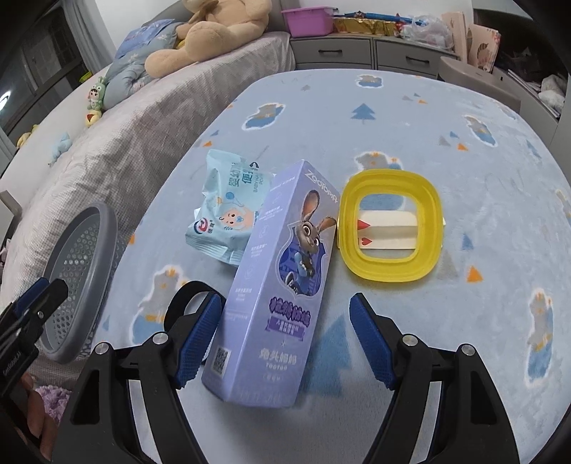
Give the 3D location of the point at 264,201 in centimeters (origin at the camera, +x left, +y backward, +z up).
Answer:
(1.6, -16.2, 2.8)

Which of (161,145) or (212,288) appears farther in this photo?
(161,145)

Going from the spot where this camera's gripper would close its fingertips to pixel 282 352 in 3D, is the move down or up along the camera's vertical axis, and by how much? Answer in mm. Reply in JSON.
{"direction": "down", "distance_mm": 20}

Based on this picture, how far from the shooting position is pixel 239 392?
0.08 m

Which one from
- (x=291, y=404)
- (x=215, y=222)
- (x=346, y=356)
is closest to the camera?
(x=291, y=404)

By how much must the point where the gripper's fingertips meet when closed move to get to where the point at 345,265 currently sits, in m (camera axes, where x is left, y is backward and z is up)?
(-0.041, -0.022, 0.018)

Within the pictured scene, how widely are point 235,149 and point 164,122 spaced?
1.348ft

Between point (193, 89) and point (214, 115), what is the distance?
125 mm

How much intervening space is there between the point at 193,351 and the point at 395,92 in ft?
1.42

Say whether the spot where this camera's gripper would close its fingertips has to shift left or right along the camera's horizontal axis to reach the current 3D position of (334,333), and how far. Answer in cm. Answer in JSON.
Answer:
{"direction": "right", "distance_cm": 3.0}

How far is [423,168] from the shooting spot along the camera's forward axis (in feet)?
0.60

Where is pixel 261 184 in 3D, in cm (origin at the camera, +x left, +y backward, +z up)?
(1.9, -16.5, 4.2)

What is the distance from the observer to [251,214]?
0.510 ft

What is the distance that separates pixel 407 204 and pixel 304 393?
16.5 centimetres

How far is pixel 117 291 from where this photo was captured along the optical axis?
0.598ft

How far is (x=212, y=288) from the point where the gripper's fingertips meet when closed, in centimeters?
5.6

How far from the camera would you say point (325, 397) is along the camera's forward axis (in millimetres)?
108

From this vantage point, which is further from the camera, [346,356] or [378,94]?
[378,94]

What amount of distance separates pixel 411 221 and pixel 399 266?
0.115 ft

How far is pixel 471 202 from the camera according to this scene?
0.497 ft

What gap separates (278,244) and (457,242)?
145mm

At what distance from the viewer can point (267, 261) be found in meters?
0.11

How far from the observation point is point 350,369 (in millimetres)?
114

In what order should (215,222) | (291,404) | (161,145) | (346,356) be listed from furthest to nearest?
(161,145)
(215,222)
(346,356)
(291,404)

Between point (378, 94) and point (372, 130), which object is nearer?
point (372, 130)

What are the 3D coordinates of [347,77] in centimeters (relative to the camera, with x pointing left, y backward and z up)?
(-12.5, -34.2, 32.5)

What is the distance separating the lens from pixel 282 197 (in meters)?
0.13
